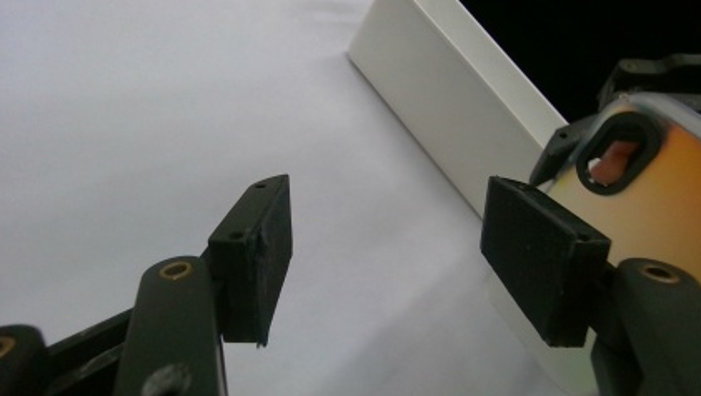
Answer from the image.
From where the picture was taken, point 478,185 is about 35.0 cm away.
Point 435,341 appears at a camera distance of 26.1 cm.
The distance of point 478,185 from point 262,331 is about 31.1 cm.
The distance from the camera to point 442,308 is 28.0 cm.
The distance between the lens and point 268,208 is 8.4 cm.
